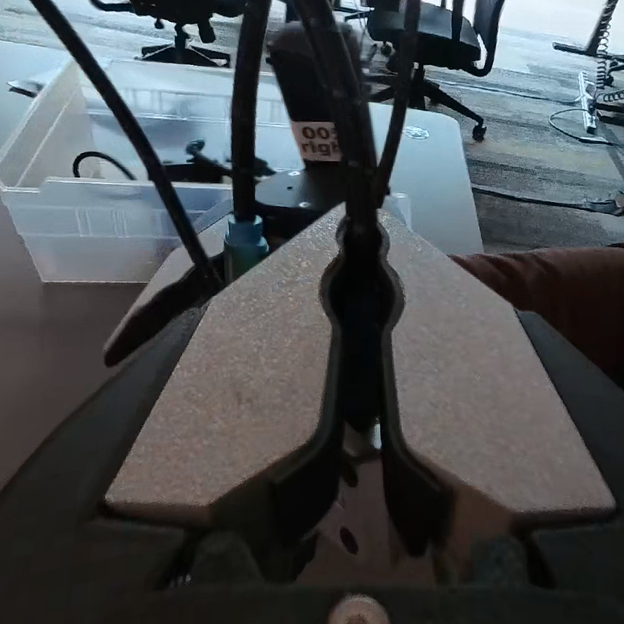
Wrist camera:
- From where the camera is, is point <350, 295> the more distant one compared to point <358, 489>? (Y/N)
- N
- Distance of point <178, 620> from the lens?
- It's roughly 5.5 cm from the lens.
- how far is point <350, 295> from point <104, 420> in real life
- approx 6.1 cm
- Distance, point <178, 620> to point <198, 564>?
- Close to 0.8 cm.
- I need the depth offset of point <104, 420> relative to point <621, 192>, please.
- Roughly -208.2 cm.
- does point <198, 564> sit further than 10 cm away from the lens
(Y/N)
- N
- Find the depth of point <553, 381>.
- The depth is 7.9 cm.
